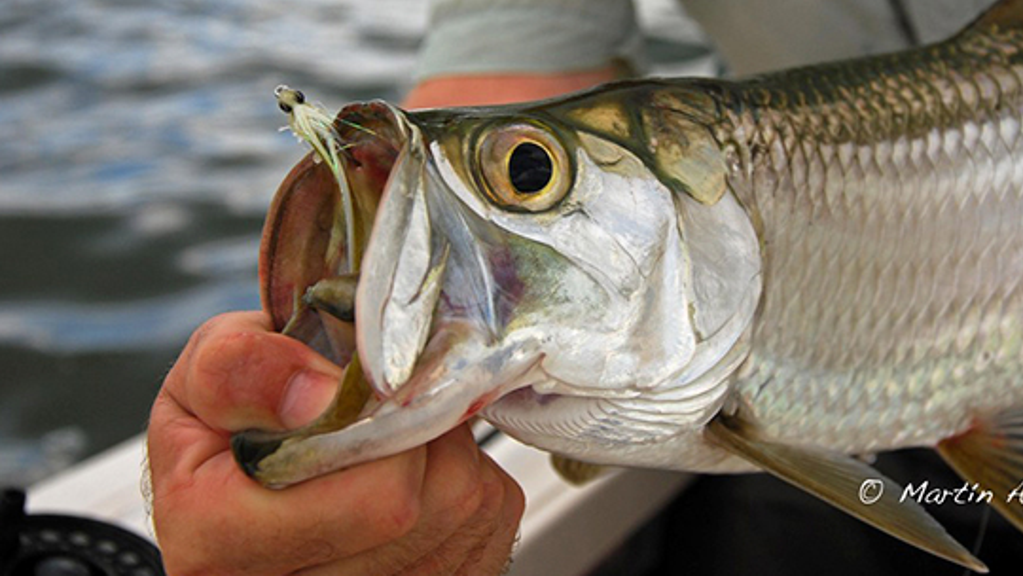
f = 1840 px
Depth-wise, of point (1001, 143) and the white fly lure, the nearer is the white fly lure.
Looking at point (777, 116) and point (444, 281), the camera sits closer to point (444, 281).
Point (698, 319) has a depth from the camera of forty-nine centimetres.
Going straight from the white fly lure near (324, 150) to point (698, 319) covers eleven centimetres.
